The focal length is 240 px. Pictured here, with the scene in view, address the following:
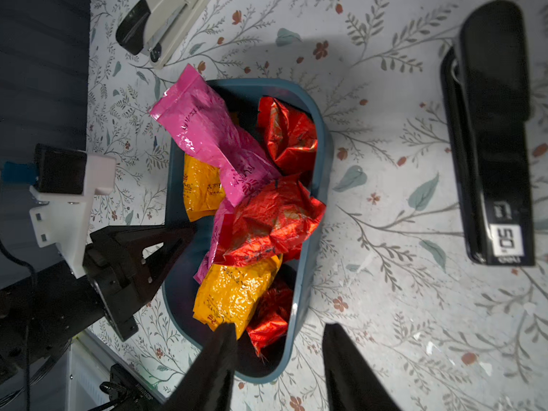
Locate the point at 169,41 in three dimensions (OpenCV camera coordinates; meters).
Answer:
(-0.143, -0.212, 0.332)

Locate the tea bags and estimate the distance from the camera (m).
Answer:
[244,210], 0.199 m

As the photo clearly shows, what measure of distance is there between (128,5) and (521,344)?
0.642m

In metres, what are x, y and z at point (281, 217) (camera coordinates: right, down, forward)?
(0.006, 0.008, 0.176)

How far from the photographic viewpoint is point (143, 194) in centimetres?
40.8

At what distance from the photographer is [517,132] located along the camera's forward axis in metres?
0.132

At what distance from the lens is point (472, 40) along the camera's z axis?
0.131 m

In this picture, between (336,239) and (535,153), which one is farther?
(336,239)

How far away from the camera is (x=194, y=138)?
210mm

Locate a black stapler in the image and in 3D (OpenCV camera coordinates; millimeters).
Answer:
(488, 135), at (128, -39, 139)

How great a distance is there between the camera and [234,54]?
0.983ft

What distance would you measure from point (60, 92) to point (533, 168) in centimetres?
73.7

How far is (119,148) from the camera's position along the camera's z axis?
0.443 metres

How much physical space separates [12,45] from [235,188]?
56.0cm

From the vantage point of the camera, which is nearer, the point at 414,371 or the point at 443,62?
the point at 443,62

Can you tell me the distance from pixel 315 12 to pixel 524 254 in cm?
26.0

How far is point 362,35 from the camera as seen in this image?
221 mm

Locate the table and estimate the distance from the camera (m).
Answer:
(413,322), 0.208 m

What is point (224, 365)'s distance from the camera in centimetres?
7.2

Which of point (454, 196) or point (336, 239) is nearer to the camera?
point (454, 196)
